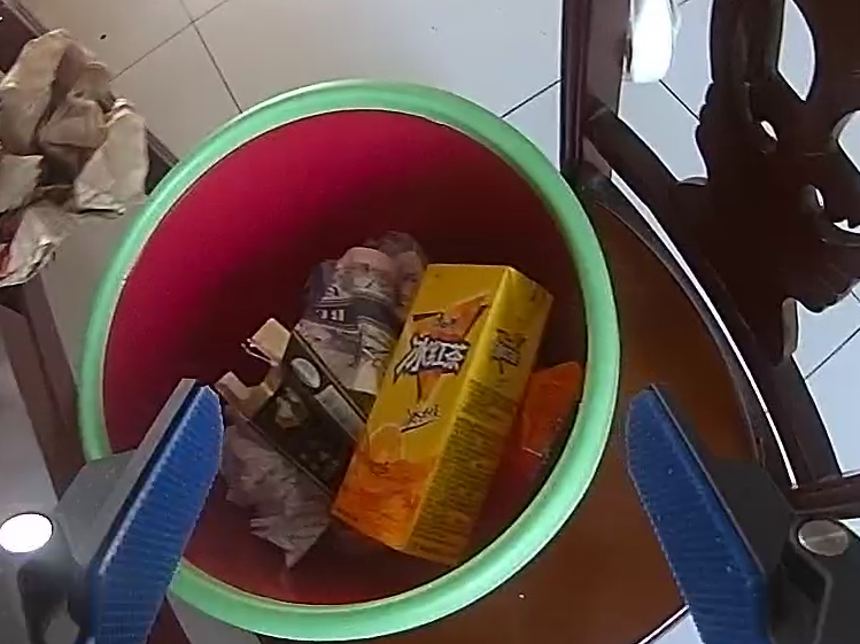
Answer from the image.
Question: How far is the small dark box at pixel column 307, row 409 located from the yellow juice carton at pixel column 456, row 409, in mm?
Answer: Roughly 92 mm

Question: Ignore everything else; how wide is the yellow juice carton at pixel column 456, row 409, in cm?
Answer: Roughly 6.5 cm

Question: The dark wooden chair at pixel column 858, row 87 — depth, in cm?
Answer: Roughly 24.9 cm

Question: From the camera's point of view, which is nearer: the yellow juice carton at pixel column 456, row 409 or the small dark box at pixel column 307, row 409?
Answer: The yellow juice carton

